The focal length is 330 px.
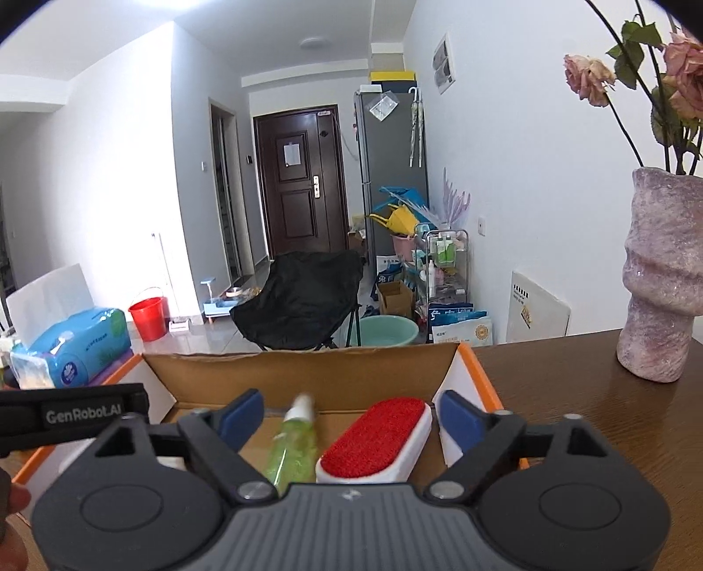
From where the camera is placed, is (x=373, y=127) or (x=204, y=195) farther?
(x=204, y=195)

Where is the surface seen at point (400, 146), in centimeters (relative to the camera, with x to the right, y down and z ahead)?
(39.5, -143.3, 245.5)

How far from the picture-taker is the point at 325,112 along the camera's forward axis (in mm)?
3741

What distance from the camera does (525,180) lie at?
1.018 meters

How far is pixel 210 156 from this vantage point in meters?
2.709

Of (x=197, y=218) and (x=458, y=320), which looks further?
(x=197, y=218)

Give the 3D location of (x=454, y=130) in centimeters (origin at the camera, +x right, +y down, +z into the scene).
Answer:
(61.3, -113.3, 168.1)

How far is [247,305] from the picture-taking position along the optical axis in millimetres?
1436

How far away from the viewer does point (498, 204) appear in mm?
1292

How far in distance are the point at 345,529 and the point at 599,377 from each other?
15.09 inches

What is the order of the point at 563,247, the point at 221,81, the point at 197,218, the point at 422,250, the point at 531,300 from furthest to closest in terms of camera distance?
the point at 221,81, the point at 197,218, the point at 422,250, the point at 531,300, the point at 563,247

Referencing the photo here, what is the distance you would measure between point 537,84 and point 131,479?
4.084ft

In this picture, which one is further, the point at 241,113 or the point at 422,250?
the point at 241,113

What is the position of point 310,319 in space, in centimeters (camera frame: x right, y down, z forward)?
(-18.7, 0.9, 142.8)

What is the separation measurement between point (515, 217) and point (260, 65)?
377.3cm

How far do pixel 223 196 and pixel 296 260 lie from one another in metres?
2.212

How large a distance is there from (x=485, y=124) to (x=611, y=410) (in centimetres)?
145.5

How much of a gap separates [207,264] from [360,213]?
89.91 inches

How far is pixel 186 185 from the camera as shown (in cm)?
229.0

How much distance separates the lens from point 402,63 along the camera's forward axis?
2618 mm

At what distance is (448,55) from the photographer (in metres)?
1.395

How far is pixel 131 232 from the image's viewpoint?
7.268 ft

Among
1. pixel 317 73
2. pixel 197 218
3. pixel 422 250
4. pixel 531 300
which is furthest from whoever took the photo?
pixel 317 73
